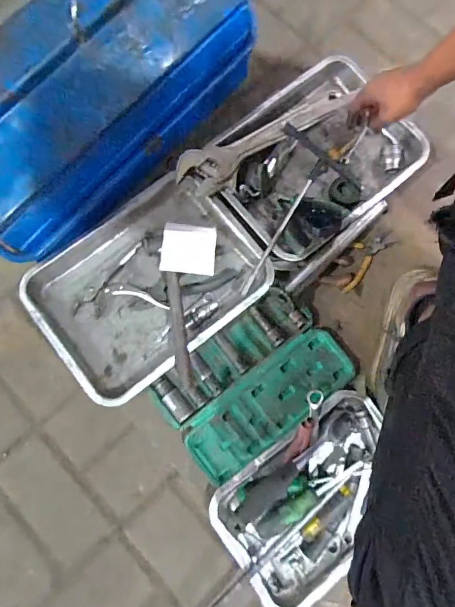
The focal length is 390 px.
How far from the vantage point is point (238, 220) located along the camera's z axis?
2.184 ft

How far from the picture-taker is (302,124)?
66.7 centimetres

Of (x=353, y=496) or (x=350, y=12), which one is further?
(x=350, y=12)

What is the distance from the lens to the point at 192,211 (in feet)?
2.322

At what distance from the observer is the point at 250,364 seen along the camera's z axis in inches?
25.37

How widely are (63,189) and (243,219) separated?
11.28 inches

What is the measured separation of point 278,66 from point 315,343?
58.5 centimetres

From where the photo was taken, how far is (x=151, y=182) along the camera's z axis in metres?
0.667

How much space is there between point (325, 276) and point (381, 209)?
0.509 ft

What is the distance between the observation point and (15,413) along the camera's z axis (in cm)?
64.7

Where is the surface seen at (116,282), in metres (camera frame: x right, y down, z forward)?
(-0.185, -0.035, 0.657)

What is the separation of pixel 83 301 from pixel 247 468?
1.239 feet

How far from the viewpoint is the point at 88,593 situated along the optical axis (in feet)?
1.959

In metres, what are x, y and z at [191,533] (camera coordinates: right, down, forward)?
(-0.056, 0.360, 0.615)

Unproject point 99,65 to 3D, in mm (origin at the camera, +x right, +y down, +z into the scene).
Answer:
(-171, -318, 524)

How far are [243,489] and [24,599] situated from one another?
1.222 feet

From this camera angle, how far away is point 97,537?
2.008 ft

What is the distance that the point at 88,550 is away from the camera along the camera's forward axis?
606 millimetres

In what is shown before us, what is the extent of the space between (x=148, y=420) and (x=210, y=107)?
0.569 metres

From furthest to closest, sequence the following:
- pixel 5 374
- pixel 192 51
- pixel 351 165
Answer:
pixel 351 165, pixel 5 374, pixel 192 51

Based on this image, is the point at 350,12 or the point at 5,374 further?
the point at 350,12

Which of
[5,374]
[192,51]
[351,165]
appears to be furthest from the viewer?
[351,165]

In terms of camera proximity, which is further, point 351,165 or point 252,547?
point 351,165
